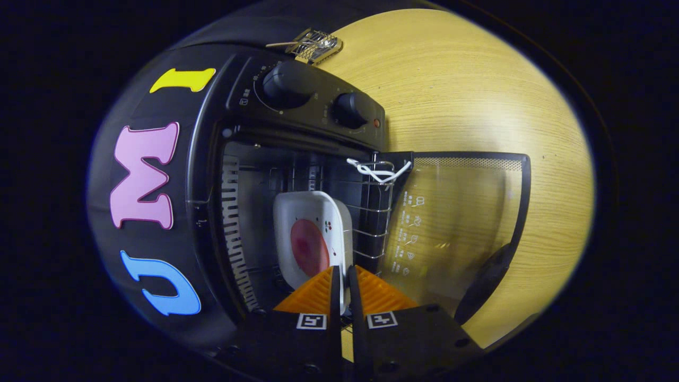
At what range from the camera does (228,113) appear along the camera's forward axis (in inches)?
2.88

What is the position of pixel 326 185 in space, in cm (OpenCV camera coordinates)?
(-2.3, -2.0, 23.4)

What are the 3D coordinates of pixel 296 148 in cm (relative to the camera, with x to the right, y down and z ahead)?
(-3.4, -4.2, 12.0)

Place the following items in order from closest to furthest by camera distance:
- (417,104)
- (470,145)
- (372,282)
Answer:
(372,282), (470,145), (417,104)

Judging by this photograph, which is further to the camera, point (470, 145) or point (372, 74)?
point (372, 74)

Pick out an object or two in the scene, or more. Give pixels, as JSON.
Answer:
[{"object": "white cord", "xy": [376, 173]}, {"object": "wooden counter", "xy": [467, 85]}]

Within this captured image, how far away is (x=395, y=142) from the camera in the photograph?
20.1 centimetres

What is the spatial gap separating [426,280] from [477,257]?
75 millimetres

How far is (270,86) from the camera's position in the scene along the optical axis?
8.1cm

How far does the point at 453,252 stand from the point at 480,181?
0.095 metres

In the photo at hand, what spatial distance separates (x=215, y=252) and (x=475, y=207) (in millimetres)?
230

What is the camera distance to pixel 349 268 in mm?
139

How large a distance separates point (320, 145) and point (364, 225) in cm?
11.0

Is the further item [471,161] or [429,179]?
[429,179]

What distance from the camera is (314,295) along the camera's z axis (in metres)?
0.095

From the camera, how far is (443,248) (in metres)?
0.168

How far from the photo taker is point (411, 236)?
19.4cm

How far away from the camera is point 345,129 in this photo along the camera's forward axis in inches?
5.44
